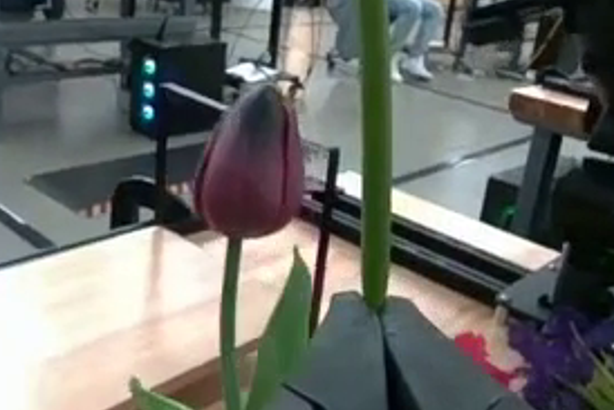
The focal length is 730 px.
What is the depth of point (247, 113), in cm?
21.9
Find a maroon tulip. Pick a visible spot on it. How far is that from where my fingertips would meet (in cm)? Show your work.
Where the fingertips would meet: at (384, 336), depth ≈ 11.0 cm
Maroon tulip: at (249, 180), depth ≈ 21.6 cm
Ahead = object depth − fingertip depth = 21.6 − 11.0 = 10.6 cm
Right of the fingertips ≈ -3.0 cm
Down from the fingertips ≈ -2.8 cm
Distance = √(ahead² + right² + down²) = √(10.6² + (-3.0)² + (-2.8)²) = 11.4 cm
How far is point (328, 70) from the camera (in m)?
5.16
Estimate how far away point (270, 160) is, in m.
0.22
